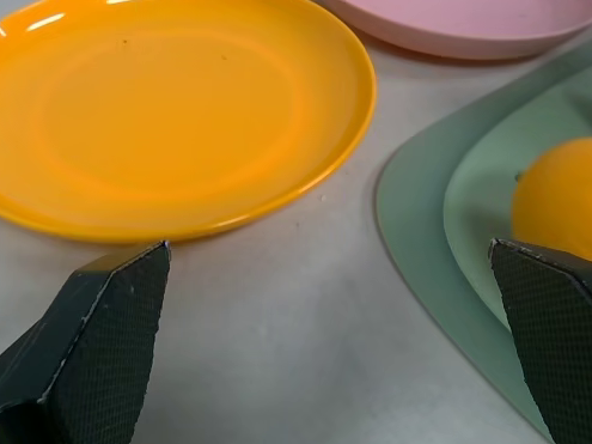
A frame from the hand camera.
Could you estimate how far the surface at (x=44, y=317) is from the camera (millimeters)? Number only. 68
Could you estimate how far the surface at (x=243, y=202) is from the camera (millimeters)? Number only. 188
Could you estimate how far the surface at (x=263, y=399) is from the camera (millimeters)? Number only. 145
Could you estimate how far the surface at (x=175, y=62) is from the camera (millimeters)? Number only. 247
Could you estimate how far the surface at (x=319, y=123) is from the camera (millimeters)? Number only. 216
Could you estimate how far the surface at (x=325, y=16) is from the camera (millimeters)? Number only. 256
